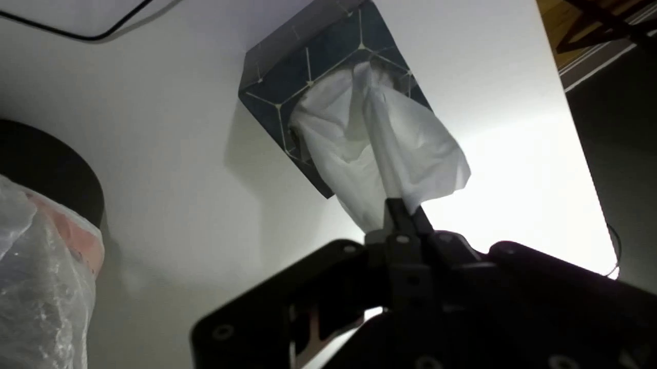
Operator: Distance of the spot at 639,312 from the lens?
Robot: It's 9.2 cm away.
Operator: closest to cam between the dark blue-grey tissue box at 328,61 and the white tissue at 390,143?
Robot: The white tissue, it seems.
Operator: How far back is the bucket at 45,164 relative to the spot at 62,312, as seen by the camera?
Robot: My estimate is 13.1 cm.
Operator: how far the bucket at 45,164 from the white tissue at 390,143
Robot: roughly 32.9 cm
Operator: What's the depth to the spot at 521,41?
Robot: 41.3 cm, roughly.
Operator: I wonder if the spot at 570,125 is further away from the camera than the spot at 12,166. Write 1 for yes and 0 for no.
Robot: 1
